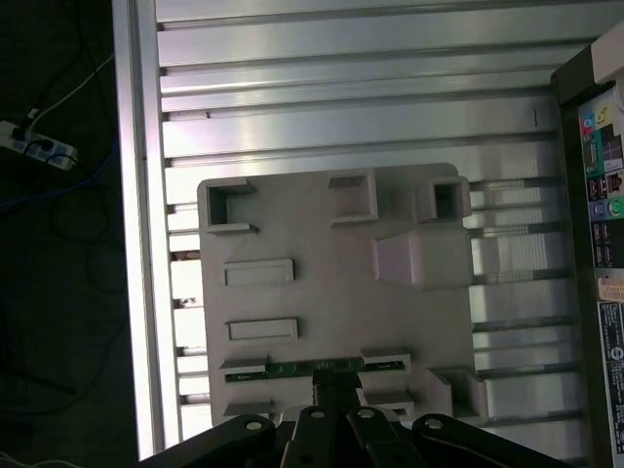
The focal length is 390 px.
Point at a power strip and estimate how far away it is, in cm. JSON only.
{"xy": [59, 148], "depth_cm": 113.4}
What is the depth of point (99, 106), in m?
1.16
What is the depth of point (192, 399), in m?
0.32
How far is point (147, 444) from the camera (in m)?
0.32
